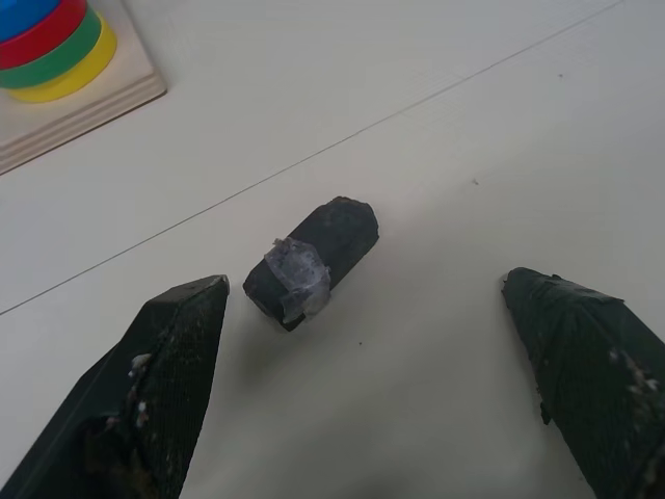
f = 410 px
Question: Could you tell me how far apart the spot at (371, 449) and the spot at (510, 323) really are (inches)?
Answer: 1.8 in

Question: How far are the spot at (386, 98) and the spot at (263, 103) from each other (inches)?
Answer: About 1.9 in.

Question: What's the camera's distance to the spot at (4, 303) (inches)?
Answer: It's 5.3 in away.

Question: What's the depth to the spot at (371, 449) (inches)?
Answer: Estimated at 3.7 in.

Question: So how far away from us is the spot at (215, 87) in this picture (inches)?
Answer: Estimated at 6.7 in.

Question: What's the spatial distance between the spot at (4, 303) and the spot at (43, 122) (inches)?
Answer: About 3.0 in, straight-line.

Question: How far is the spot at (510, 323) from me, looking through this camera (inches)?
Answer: That's 4.0 in.

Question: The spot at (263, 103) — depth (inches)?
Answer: Roughly 6.2 in from the viewpoint.

